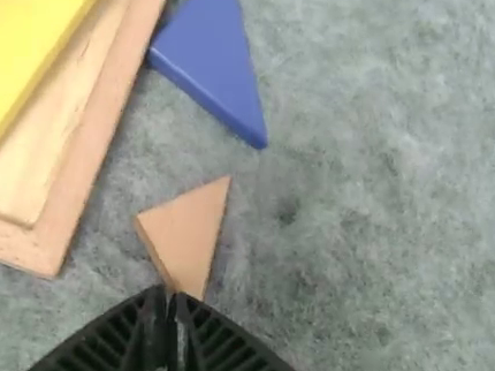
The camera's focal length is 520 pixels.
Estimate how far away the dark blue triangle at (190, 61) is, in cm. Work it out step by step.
Physical size: about 3.2 cm
Edges: (155, 69), (249, 50)
Apparent size = sqrt((249 - 155)^2 + (69 - 50)^2) = 96 px
Distance from the camera = focal length * physical size / apparent size = 520 * 3.2 / 96 = 17.3 cm
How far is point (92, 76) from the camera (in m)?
0.158
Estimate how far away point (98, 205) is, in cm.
15.5
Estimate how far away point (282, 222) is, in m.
0.173
